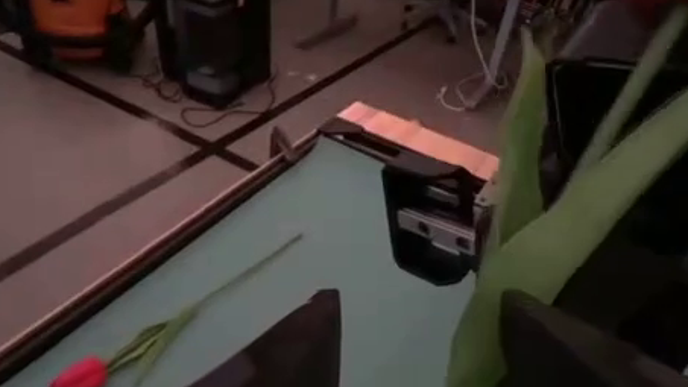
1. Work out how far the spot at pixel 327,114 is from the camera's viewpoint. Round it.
2.7 m.
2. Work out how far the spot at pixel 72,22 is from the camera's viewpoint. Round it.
2.6 m.
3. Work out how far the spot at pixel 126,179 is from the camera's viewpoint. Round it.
2.1 m.
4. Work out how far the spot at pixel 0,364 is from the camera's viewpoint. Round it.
0.5 m.
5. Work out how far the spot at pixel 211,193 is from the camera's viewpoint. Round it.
2.1 m.
